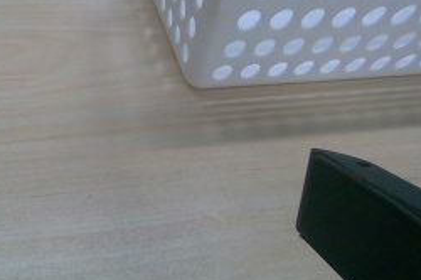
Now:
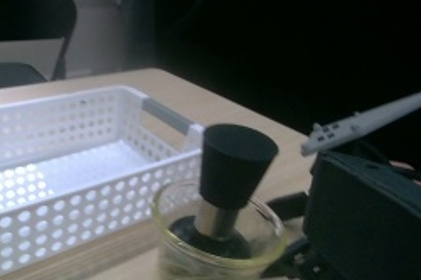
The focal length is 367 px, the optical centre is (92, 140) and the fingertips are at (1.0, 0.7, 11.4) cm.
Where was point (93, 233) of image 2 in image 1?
[391, 64]
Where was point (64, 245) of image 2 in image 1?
[340, 69]
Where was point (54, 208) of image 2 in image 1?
out of view
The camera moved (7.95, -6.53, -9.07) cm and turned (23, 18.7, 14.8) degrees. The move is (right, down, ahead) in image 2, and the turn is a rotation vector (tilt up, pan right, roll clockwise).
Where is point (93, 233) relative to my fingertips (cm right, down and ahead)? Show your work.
In image 1: (391, 64)
Lens distortion: small
Without the rotation = (391, 64) rotated by (-23, -18.7, -14.8) degrees = (218, 167)
Parallax in x = 218 - 93 = 125 px
Pixels from centre = 218 - 92 = 126 px
Depth = (focal length * move right - pixels from centre * move ahead) / parallax = (367 * 7.95 - 126 * (-9.07)) / 125 = (2917.65 - (-1142.82)) / 125 = 4060.47 / 125 = 32.5 cm
Right of the camera = (x - centre x) * depth / focal length = (93 - 92) * 32.5 / 367 = 0.1 cm
Down from the camera = (y - centre y) * depth / focal length = (233 - 140) * 32.5 / 367 = 8.2 cm
From the fingertips = (right, down, depth) - fingertips = (0.1, 8.2, 32.5) - (1.0, 0.7, 11.4) = (-0.9, 7.5, 21.1) cm
Would closing now pinch that exact spot? no
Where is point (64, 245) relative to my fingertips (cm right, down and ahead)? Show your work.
In image 1: (340, 69)
Lens distortion: small
Without the rotation = (340, 69) rotated by (-23, -18.7, -14.8) degrees = (186, 179)
Parallax in x = 186 - 64 = 122 px
Pixels from centre = 186 - 92 = 94 px
Depth = (focal length * move right - pixels from centre * move ahead) / parallax = (367 * 7.95 - 94 * (-9.07)) / 122 = (2917.65 - (-852.58)) / 122 = 3770.23 / 122 = 30.9 cm
Right of the camera = (x - centre x) * depth / focal length = (64 - 92) * 30.9 / 367 = -2.4 cm
Down from the camera = (y - centre y) * depth / focal length = (245 - 140) * 30.9 / 367 = 8.8 cm
From the fingertips = (right, down, depth) - fingertips = (-2.4, 8.8, 30.9) - (1.0, 0.7, 11.4) = (-3.4, 8.1, 19.5) cm
Would closing now pinch that exact spot? no
